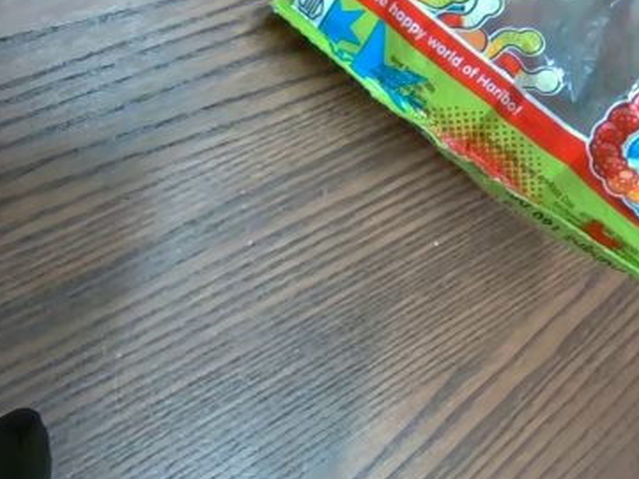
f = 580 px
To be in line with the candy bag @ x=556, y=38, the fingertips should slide 57 millimetres right.
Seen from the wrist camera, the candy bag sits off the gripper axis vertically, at 54 millimetres up.
